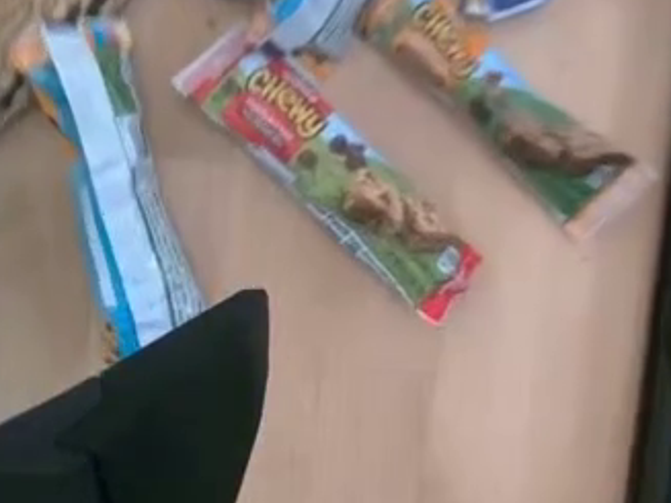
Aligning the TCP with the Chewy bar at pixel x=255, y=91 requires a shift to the left.
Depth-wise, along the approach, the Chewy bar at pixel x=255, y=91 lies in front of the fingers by 15.9cm.
